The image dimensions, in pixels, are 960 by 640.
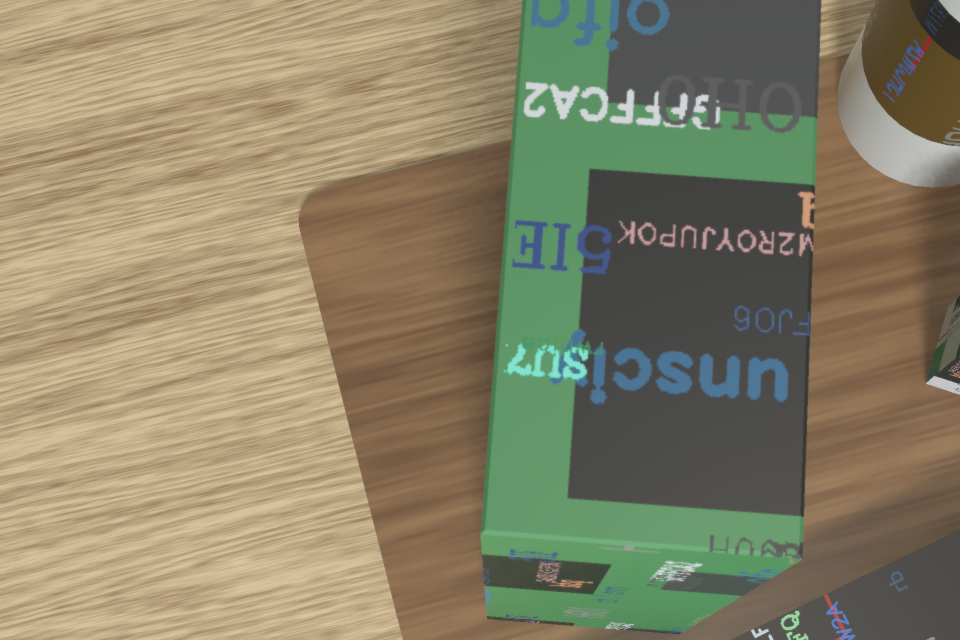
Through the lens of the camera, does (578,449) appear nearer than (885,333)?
Yes

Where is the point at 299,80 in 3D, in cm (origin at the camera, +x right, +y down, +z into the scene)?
(-6.1, -8.1, 58.1)

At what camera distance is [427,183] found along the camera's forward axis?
0.571 m

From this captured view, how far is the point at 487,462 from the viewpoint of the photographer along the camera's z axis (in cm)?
32.4

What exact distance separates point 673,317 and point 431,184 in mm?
251

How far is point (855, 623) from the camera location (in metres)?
0.518

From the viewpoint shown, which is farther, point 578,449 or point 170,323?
point 170,323

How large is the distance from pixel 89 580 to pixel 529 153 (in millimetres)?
269

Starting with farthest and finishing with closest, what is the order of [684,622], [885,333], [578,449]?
[885,333] > [684,622] > [578,449]

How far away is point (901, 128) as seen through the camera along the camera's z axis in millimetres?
533

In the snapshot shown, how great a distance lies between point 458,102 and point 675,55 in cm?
24.2

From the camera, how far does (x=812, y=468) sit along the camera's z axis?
1.794 feet

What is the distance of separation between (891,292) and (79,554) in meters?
0.273

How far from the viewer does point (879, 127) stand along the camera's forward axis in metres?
0.544

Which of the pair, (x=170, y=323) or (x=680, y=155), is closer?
(x=680, y=155)

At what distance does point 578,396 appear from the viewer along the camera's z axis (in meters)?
0.326

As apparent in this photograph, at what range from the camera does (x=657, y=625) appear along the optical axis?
0.506 meters

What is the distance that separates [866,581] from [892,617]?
0.042 ft

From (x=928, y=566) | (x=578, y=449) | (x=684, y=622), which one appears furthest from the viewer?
(x=928, y=566)

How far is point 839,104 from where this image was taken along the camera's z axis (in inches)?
22.56

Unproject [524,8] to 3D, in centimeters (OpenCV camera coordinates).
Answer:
(0.9, -6.2, 34.5)

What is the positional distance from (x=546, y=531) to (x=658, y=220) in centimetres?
6.4

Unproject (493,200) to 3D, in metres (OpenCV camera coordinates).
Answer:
(0.004, -0.039, 0.569)
